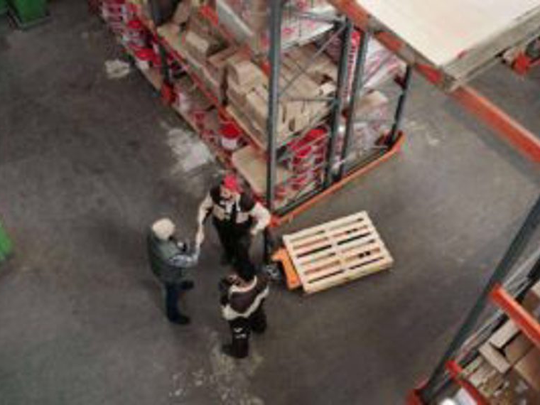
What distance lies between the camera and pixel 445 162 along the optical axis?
913cm

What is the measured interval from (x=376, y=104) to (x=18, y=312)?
5.34m

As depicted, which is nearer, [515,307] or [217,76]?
[515,307]

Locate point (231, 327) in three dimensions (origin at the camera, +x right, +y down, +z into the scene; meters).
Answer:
(-0.44, 1.41, 6.85)

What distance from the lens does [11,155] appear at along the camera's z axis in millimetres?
9304

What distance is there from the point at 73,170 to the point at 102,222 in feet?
3.66

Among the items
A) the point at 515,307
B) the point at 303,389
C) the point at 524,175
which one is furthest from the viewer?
the point at 524,175

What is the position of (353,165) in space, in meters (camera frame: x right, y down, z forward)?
(1.21, -0.54, 8.87)

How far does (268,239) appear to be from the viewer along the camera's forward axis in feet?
25.9

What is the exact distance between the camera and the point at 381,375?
726cm

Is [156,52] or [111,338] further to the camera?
[156,52]

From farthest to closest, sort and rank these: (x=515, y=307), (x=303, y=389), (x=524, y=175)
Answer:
(x=524, y=175), (x=303, y=389), (x=515, y=307)

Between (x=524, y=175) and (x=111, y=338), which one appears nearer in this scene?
(x=111, y=338)

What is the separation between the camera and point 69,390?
7182 mm

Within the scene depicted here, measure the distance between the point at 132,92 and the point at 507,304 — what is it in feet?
23.9

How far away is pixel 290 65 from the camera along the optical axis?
7.02m

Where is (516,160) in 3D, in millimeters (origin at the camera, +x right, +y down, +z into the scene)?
(3671, -620, 9124)

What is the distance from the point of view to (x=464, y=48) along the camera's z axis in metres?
4.08

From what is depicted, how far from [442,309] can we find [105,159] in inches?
210

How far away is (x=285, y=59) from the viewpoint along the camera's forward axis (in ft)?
23.1

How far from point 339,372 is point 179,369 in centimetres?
192

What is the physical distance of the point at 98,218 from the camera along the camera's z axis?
28.3 ft

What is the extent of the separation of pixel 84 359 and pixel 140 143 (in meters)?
3.48
